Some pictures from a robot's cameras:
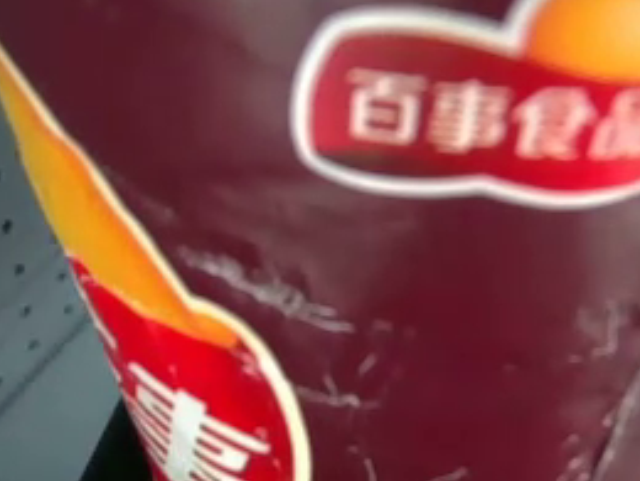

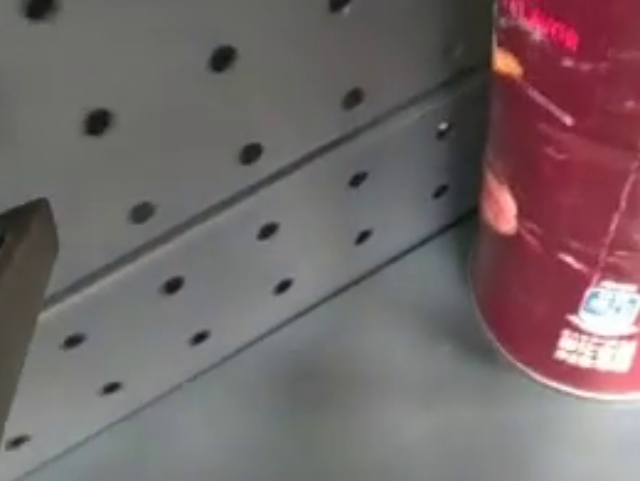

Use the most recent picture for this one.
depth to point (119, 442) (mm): 197
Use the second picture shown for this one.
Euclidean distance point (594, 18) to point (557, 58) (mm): 11
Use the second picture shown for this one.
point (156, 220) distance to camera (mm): 166
